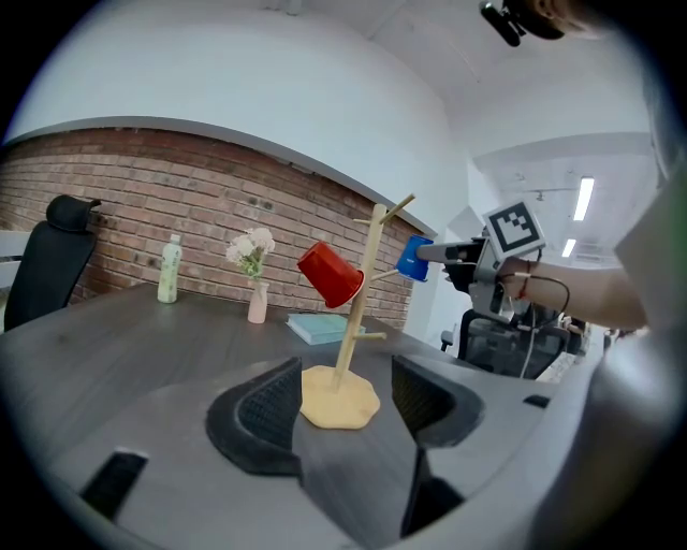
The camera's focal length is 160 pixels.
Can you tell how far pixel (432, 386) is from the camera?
6.6 centimeters
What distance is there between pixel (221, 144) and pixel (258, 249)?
61.1 centimeters
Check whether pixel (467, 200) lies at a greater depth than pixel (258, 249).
Yes
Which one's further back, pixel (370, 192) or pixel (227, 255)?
Pixel (370, 192)
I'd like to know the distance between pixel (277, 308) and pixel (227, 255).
37.8 centimeters
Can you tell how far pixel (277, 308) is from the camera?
68.6 centimeters
